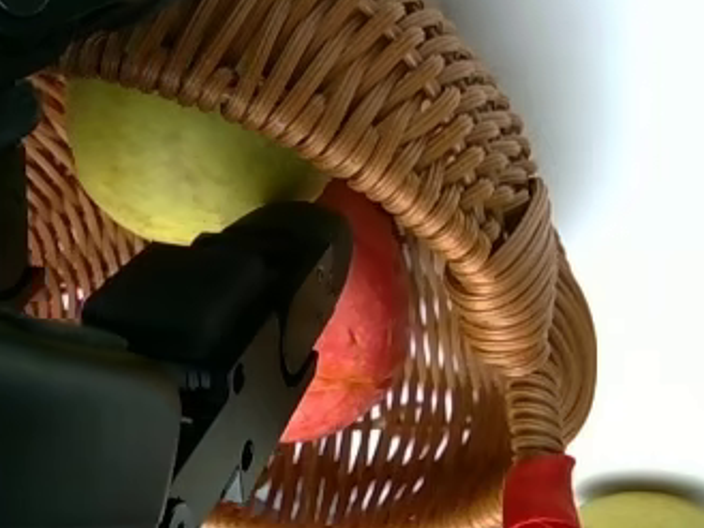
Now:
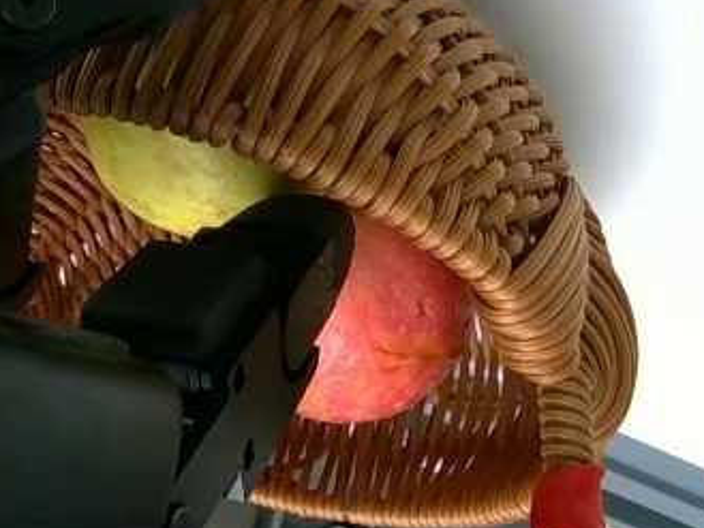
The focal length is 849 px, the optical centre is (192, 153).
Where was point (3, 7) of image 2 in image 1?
on the gripper
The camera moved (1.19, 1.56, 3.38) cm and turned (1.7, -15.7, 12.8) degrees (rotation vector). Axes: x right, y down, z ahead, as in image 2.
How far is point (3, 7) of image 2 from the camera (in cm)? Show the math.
Match in image 1: it moves with the camera, so can't triangulate
Estimated depth ≈ 8.1 cm
